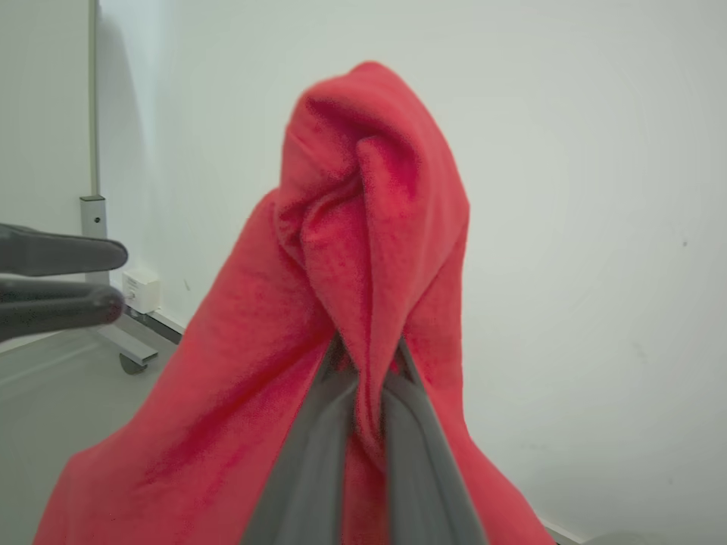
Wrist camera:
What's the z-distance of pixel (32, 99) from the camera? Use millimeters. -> 621 millimeters
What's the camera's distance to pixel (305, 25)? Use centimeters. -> 63.0 centimeters
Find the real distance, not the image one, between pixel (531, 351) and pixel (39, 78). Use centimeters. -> 91.4 centimeters
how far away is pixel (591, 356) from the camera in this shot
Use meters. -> 0.532 meters
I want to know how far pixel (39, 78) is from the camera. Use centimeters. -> 61.8 centimeters
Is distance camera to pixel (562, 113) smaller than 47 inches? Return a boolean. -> true
